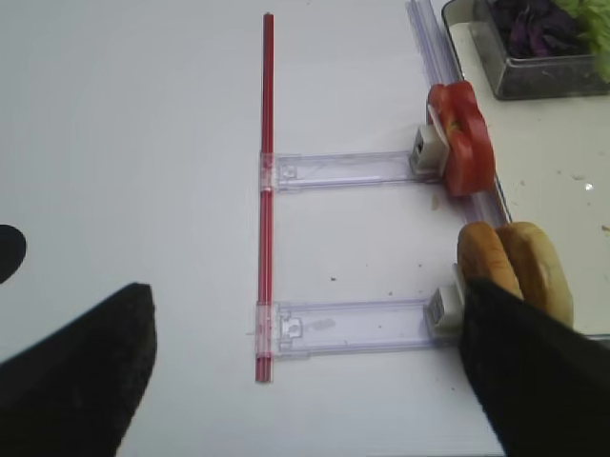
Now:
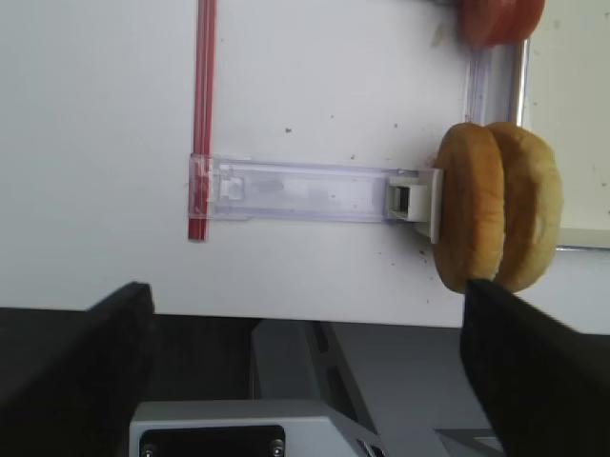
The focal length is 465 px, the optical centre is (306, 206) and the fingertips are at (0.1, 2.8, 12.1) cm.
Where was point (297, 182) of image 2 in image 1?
[347, 318]
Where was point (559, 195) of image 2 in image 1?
[549, 243]
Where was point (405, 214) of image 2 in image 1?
[442, 317]
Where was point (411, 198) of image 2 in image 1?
[443, 299]
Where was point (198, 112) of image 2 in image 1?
[262, 273]
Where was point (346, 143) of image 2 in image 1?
[382, 283]
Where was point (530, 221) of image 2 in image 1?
[536, 270]
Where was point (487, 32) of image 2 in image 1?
[460, 181]
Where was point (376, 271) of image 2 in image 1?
[436, 396]
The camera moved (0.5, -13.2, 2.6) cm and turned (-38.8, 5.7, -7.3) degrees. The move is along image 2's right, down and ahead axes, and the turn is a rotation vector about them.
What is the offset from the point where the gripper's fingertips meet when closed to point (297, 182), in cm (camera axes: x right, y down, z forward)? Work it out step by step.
In image 1: (347, 318)
Lens distortion: small
Without the rotation = (347, 318) rotated by (38.8, -5.7, 7.3) degrees = (306, -11)
Disparity in y = -11 - 182 = -193 px
Pixels from centre = -11 - 206 = -217 px
Depth = (focal length × move down - pixels from centre × move ahead) / disparity = (465 × (-13.2) - (-217) × 2.6) / (-193) = (-6138 - (-564.2)) / (-193) = -5573.8 / (-193) = 28.9 cm
Right of the camera = (x - centre x) × depth / focal length = (297 - 306) × 28.9 / 465 = -0.6 cm
Down from the camera = (y - centre y) × depth / focal length = (182 - 206) × 28.9 / 465 = -1.5 cm
Offset = (right, down, depth) - fingertips = (-0.6, -1.5, 28.9) - (0.1, 2.8, 12.1) = (-0.7, -4.3, 16.8) cm
Between the fingers? no
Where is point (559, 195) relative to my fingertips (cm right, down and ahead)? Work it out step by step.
In image 1: (549, 243)
Lens distortion: small
Without the rotation = (549, 243) rotated by (38.8, -5.7, 7.3) degrees = (542, -67)
Disparity in y = -67 - 195 = -262 px
Pixels from centre = -67 - 206 = -273 px
Depth = (focal length × move down - pixels from centre × move ahead) / disparity = (465 × (-13.2) - (-273) × 2.6) / (-262) = (-6138 - (-709.8)) / (-262) = -5428.2 / (-262) = 20.7 cm
Right of the camera ≈ 11.1 cm
Down from the camera ≈ -0.5 cm
Offset = (right, down, depth) - fingertips = (11.1, -0.5, 20.7) - (0.1, 2.8, 12.1) = (11.0, -3.3, 8.6) cm
Between the fingers? no
